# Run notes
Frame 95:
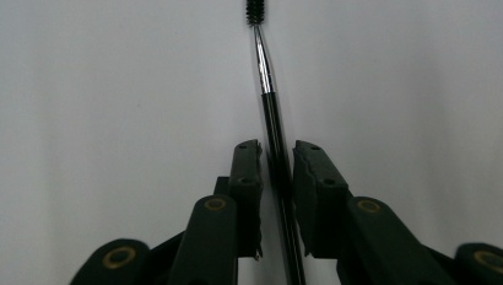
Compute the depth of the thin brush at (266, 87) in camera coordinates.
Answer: 11.2 centimeters
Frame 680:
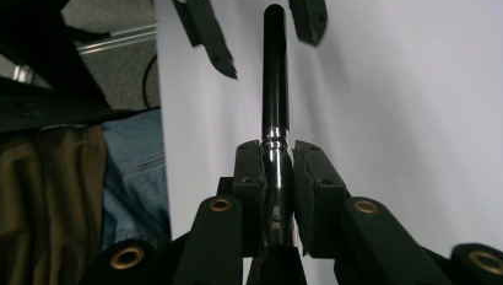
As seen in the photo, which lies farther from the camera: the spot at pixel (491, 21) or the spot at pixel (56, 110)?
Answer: The spot at pixel (56, 110)
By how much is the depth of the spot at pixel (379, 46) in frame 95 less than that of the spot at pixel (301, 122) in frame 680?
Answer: 8.7 centimeters
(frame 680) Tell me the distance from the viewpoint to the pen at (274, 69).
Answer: 11.1 centimeters
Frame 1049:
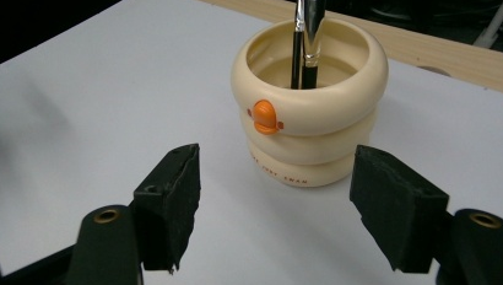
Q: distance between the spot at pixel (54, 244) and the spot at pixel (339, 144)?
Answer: 24.9 centimeters
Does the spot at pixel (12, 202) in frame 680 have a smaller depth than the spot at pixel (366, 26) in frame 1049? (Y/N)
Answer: Y
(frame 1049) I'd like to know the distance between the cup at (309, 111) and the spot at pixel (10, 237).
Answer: 28.7 centimeters
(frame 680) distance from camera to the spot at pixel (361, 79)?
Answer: 21.0 centimeters
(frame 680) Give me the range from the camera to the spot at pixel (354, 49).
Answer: 22.2 centimeters
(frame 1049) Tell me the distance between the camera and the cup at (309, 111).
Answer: 15.1 centimeters
